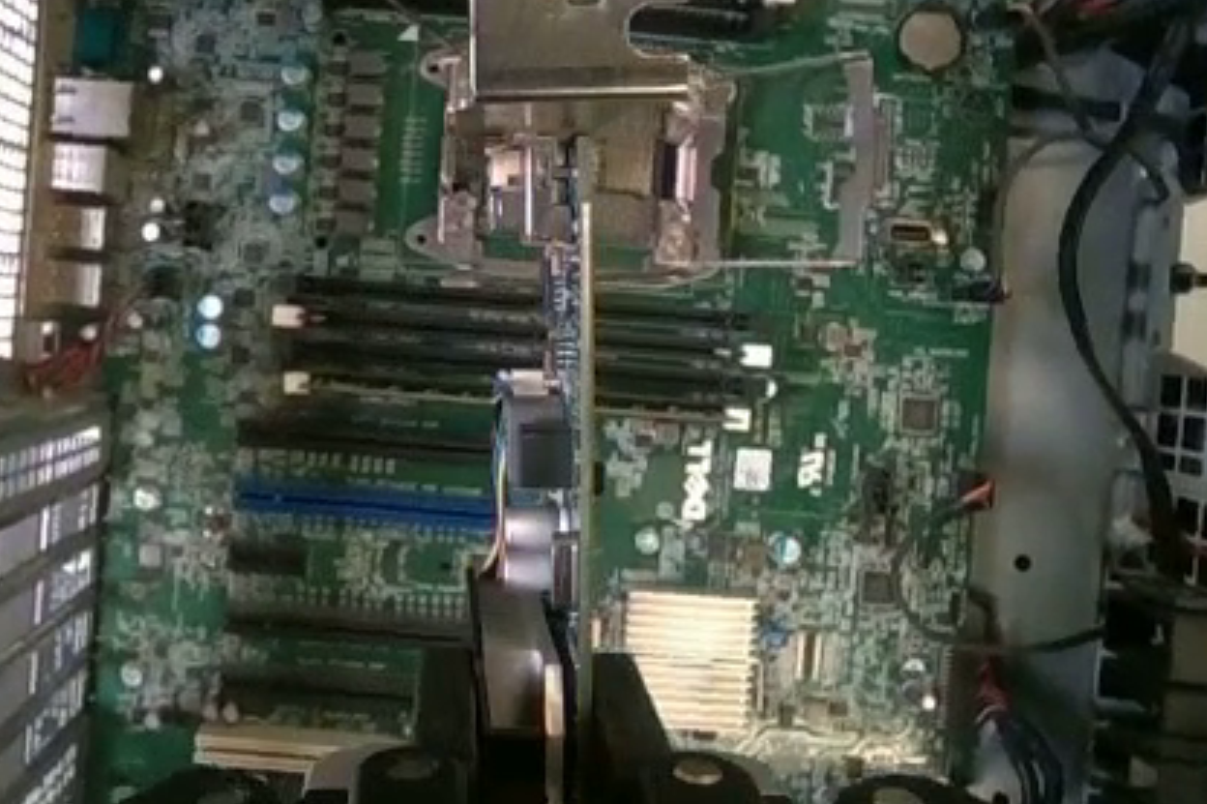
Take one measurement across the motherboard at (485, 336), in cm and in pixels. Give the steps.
Physical span ≈ 28.5 cm
Opposite edges: (112, 334), (988, 341)
Span in pixels = √((988 − 112)² + (341 − 334)²) = 876 px
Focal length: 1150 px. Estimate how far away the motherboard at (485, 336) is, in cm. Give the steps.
Depth = focal length × physical span / span in pixels = 1150 × 28.5 / 876 = 37.4 cm
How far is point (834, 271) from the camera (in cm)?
37.0
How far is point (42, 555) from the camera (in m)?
0.32
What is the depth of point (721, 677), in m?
0.36
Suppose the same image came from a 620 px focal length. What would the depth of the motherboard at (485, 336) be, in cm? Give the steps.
Depth = focal length × physical span / span in pixels = 620 × 28.5 / 876 = 20.2 cm
